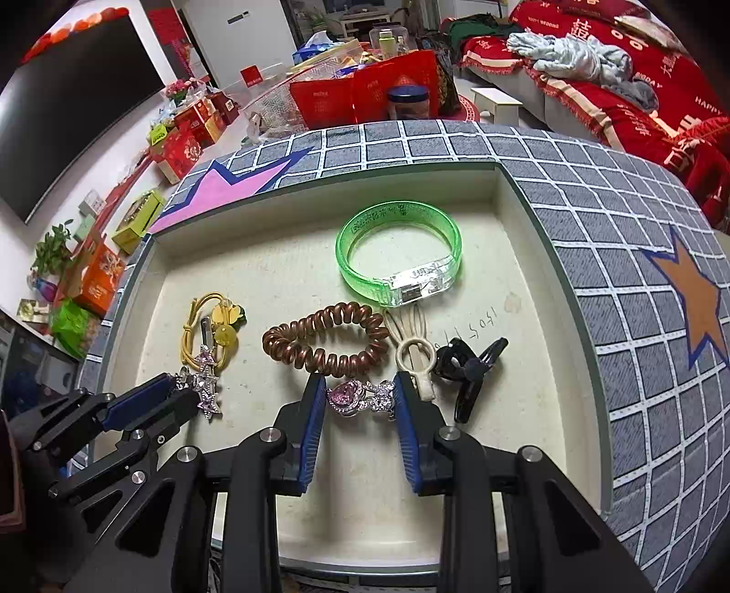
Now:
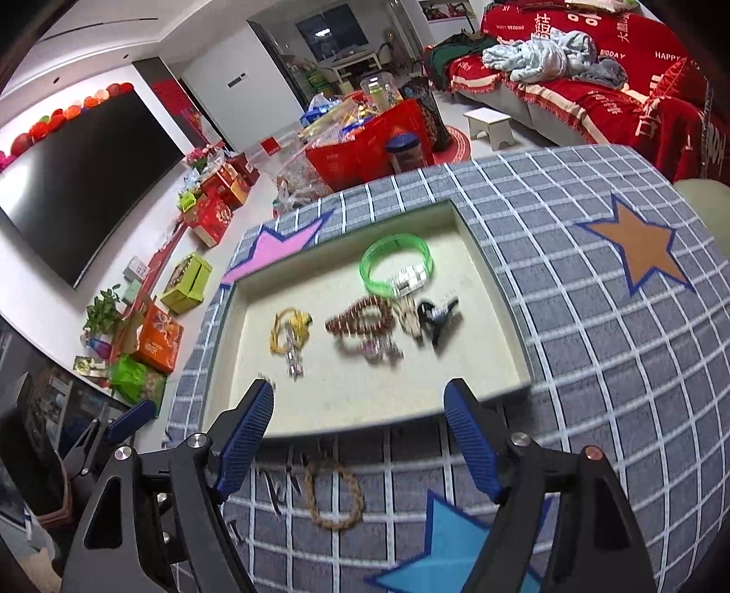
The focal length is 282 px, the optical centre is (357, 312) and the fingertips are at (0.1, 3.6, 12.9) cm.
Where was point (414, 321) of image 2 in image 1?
[422, 363]
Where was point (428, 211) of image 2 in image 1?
[457, 173]
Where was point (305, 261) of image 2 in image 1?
[256, 214]
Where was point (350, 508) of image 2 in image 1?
out of view
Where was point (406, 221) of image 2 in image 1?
[421, 180]
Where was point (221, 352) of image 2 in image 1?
[121, 337]
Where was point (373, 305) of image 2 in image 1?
[353, 318]
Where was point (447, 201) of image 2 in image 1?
[493, 166]
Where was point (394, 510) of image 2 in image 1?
out of view
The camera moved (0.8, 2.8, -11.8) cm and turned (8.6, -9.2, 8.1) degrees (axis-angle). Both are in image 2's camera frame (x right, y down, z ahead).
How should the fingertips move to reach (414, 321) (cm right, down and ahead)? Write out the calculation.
Match in image 1: (422, 363)
Lens distortion: small
With the camera's turn undone = (422, 363) rotated by (-8.6, 9.2, -8.1) degrees = (486, 398)
Disparity in y = 398 − 321 = 77 px
Pixels from centre = 398 − 312 = 86 px
Depth = (focal length × move down − pixels from centre × move ahead) ÷ disparity = (282 × 2.8 − 86 × (-11.8)) ÷ 77 = (789.6 − (-1014.8)) ÷ 77 = 1804.4 ÷ 77 = 23.4 cm
Right of the camera = (x − centre x) × depth ÷ focal length = (414 − 357) × 23.4 ÷ 282 = 4.7 cm
Down from the camera = (y − centre y) × depth ÷ focal length = (321 − 312) × 23.4 ÷ 282 = 0.7 cm
Offset = (right, down, depth) − fingertips = (4.7, 0.7, 23.4) − (0.1, 3.6, 12.9) = (4.6, -2.9, 10.5) cm
Is that point where the fingertips would close? no
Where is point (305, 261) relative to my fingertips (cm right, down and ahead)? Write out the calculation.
Match in image 1: (256, 214)
Lens distortion: too large to triangulate
Depth by eye ≈ 32.4 cm
Right of the camera = (x − centre x) × depth ÷ focal length = (305 − 357) × 32.4 ÷ 282 = -6.0 cm
Down from the camera = (y − centre y) × depth ÷ focal length = (261 − 312) × 32.4 ÷ 282 = -5.9 cm
Offset = (right, down, depth) − fingertips = (-6.0, -5.9, 32.4) − (0.1, 3.6, 12.9) = (-6.1, -9.5, 19.5) cm
Is that point where the fingertips would close? no
